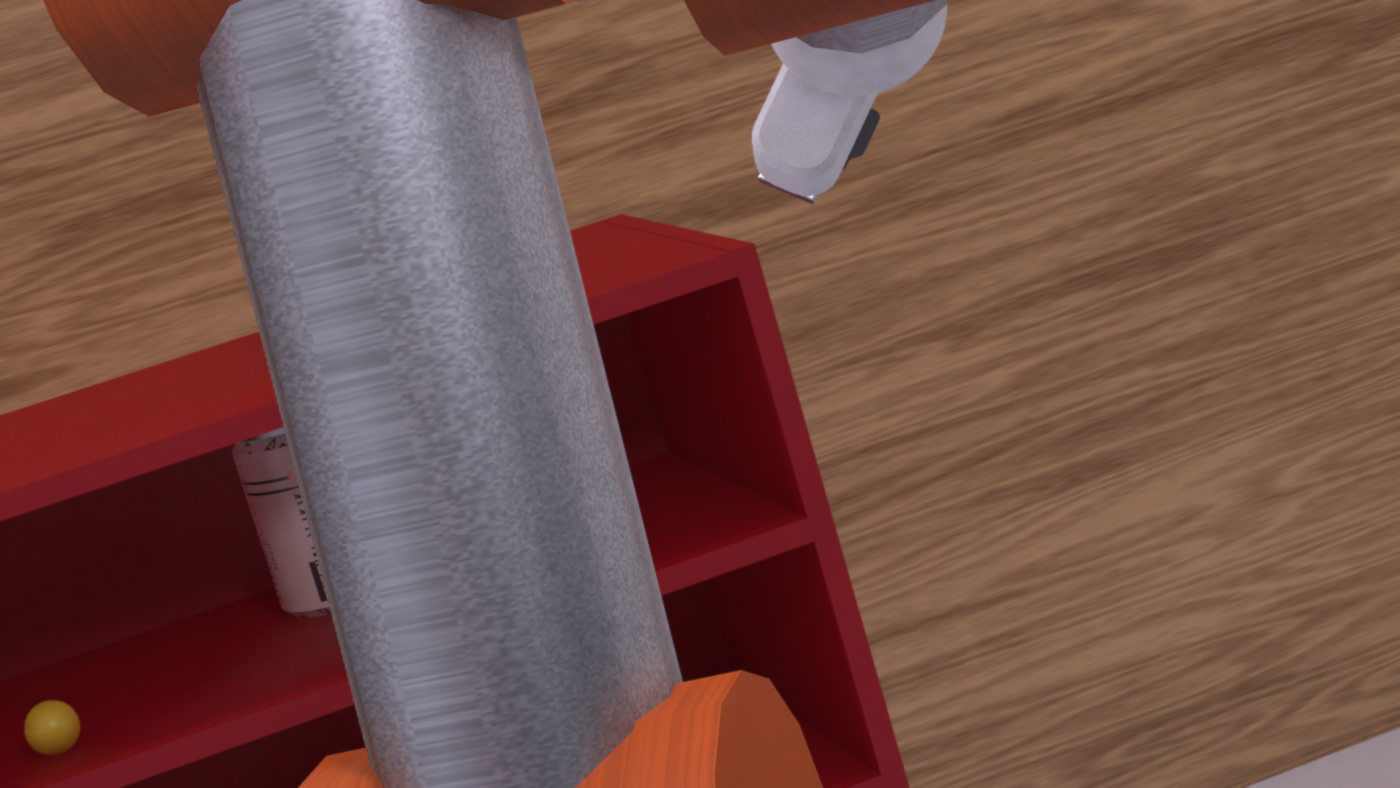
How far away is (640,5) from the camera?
2.814 m

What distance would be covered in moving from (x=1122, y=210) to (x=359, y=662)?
2336 mm

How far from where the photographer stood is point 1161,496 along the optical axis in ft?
9.853

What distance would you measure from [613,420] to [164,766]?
1.085 metres

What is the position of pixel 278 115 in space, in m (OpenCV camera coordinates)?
(-0.087, -0.058, 0.664)

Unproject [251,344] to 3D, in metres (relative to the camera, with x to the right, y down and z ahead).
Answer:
(-0.276, -0.030, 1.969)

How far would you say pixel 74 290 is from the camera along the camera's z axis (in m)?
2.705

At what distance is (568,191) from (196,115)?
332mm

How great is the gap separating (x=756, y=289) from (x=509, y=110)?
111.6cm

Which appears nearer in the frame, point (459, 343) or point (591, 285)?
point (459, 343)

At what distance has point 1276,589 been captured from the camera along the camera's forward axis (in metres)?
3.047

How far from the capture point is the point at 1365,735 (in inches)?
121.66

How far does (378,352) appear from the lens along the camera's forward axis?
0.663m

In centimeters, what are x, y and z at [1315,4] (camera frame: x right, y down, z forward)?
(57.6, -36.4, 299.2)

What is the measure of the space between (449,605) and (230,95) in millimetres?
116

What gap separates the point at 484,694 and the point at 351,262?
0.308ft

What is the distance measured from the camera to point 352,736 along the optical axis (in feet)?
6.756

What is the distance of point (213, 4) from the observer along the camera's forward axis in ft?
2.178

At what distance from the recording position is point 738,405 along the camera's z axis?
1881mm
